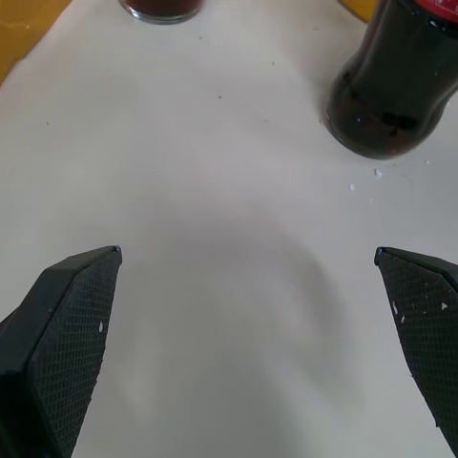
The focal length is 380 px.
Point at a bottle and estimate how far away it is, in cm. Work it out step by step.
Pixel: (383, 107)
Endpoints: (371, 19), (453, 92)
Size in the image = √((453 - 371)² + (92 - 19)²) = 110 px
Physical size ≈ 4.6 cm
Depth = focal length · physical size / size in the image = 380 · 4.6 / 110 = 15.9 cm
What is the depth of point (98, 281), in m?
0.087
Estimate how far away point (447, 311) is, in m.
0.073
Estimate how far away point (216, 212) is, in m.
0.160
